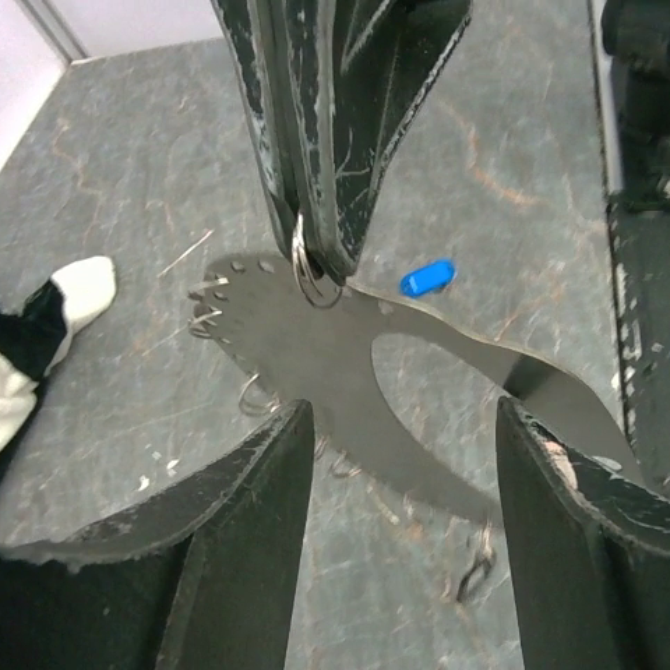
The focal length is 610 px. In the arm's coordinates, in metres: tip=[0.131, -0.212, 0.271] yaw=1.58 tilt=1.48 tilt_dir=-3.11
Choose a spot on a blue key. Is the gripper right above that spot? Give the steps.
Blue key: at (432, 278)
Spot straight below the gripper: (504, 602)
Gap right in the picture ≈ -0.035 m
Gap up in the picture ≈ 0.246 m
Picture right, in the arm's axes = (cos(yaw), sin(yaw)) = (cos(1.58), sin(1.58)) = (-0.009, 1.000)
Picture up, in the arm's axes = (-sin(yaw), cos(yaw)) = (-1.000, -0.009)
Move = gap right × picture right + gap up × picture up = -0.035 × (-0.009, 1.000) + 0.246 × (-1.000, -0.009) = (-0.246, -0.037) m
Goal = tip + move = (0.131, -0.212) + (-0.246, -0.037) = (-0.115, -0.249) m
Length of the move = √((-0.246)² + (-0.037)²) = 0.249 m
Lined up (within 0.02 m)? 0.249 ≥ 0.02, so no
